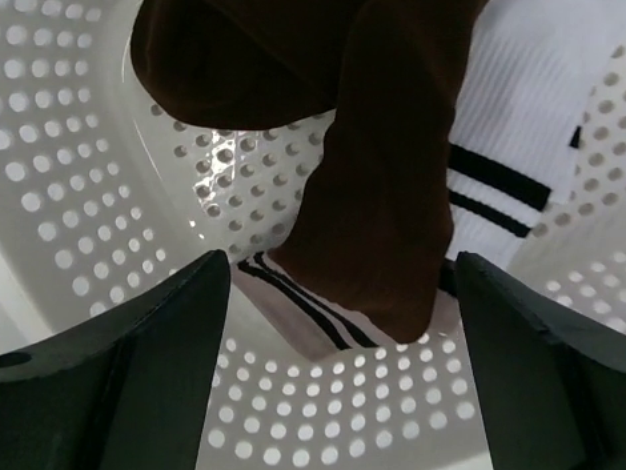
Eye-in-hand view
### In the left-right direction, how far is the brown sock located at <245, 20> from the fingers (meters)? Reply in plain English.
From here, 0.038 m left.

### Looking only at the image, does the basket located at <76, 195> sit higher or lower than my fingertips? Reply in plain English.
In the image, the basket located at <76, 195> appears higher than the fingertips.

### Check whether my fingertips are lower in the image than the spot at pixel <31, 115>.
Yes.

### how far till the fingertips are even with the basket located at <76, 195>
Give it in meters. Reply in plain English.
0.051 m ahead.

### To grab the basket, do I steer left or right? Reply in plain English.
The basket? left.

